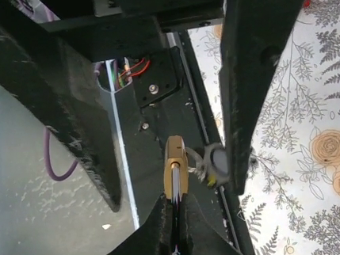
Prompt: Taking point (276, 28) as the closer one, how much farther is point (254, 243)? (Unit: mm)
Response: 259 millimeters.

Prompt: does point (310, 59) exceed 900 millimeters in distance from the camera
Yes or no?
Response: No.

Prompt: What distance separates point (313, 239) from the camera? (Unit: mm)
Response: 340 millimeters.

